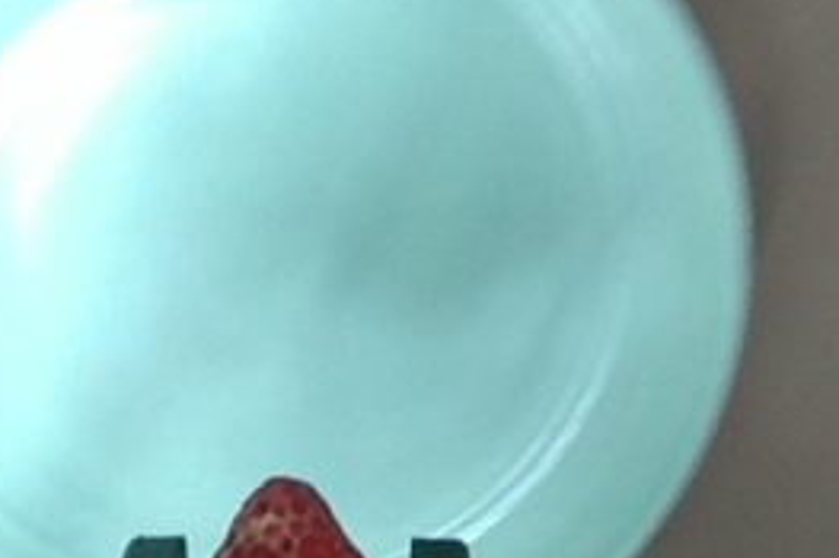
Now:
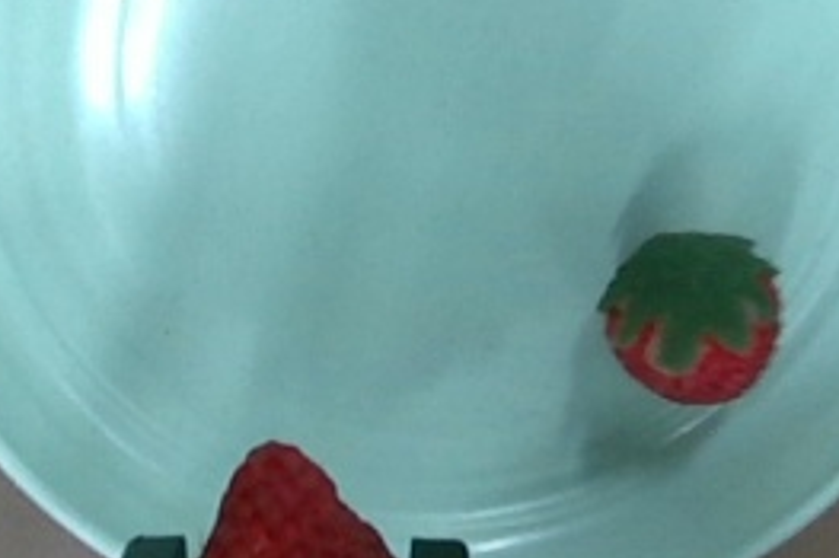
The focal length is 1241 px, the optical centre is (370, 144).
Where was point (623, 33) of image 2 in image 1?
[398, 234]
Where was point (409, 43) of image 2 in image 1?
[217, 223]
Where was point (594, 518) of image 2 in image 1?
out of view
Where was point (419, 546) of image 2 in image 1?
on the gripper
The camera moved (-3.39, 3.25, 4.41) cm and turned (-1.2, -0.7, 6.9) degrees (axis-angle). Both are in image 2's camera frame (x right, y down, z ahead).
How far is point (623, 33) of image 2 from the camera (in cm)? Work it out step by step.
In image 1: (398, 234)
Lens distortion: small
Corrected for the turn = (398, 234) rotated by (1.2, 0.7, -6.9) degrees = (422, 203)
Shift in x = 422 - 623 = -201 px
Pixels from centre = 422 - 370 = 52 px
Depth = (focal length * move right - pixels from centre * move ahead) / shift = (1241 * (-3.39) - 52 * 4.41) / (-201) = (-4206.99 - 229.32) / (-201) = -4436.31 / (-201) = 22.1 cm
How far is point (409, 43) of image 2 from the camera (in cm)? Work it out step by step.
In image 1: (217, 223)
Lens distortion: small
Corrected for the turn = (217, 223) rotated by (1.2, 0.7, -6.9) degrees = (242, 214)
Shift in y = 214 - 43 = 171 px
Pixels from centre = 214 - 144 = 70 px
Depth = (focal length * move down - pixels from centre * move ahead) / shift = (1241 * 3.25 - 70 * 4.41) / 171 = (4033.25 - 308.7) / 171 = 3724.55 / 171 = 21.8 cm
